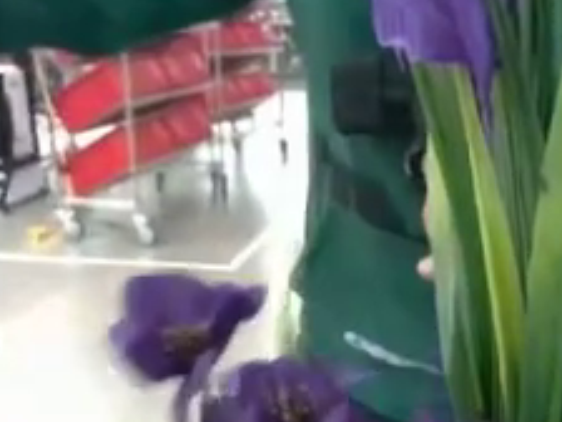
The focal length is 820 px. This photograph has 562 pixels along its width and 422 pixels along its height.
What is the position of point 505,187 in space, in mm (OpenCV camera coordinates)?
(29, -3, 104)

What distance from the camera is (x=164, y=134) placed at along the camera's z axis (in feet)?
14.894

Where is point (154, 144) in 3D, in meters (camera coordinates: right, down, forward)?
(-0.633, -0.331, 4.510)

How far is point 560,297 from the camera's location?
95 mm

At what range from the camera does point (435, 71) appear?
10.6 centimetres

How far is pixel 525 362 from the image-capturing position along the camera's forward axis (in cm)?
9.8

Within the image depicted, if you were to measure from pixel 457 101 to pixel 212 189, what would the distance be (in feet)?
15.673

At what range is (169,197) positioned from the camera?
4652 mm

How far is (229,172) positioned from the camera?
4.858 metres

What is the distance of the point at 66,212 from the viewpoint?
4406 millimetres

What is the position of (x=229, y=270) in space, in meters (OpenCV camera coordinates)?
(-0.220, 0.275, 3.799)

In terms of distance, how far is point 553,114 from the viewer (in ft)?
0.335

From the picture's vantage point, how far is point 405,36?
107 millimetres
